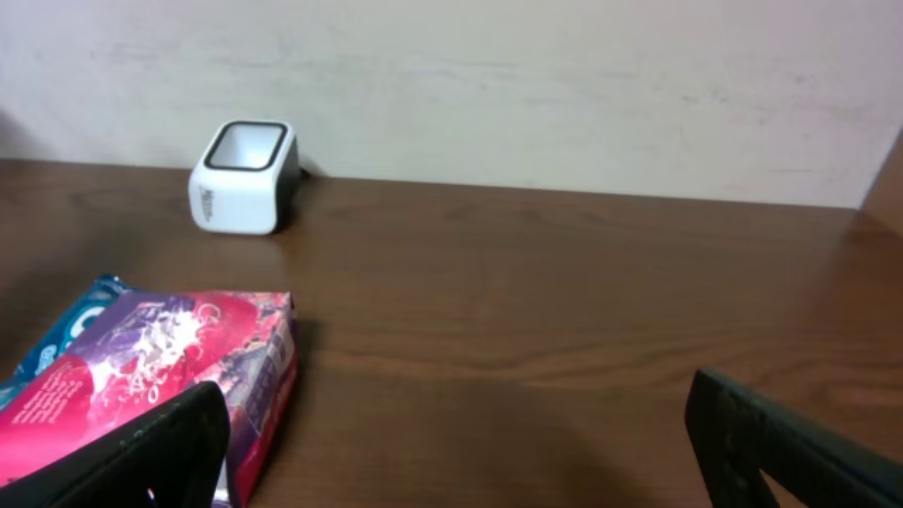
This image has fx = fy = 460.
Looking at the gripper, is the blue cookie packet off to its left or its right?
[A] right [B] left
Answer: B
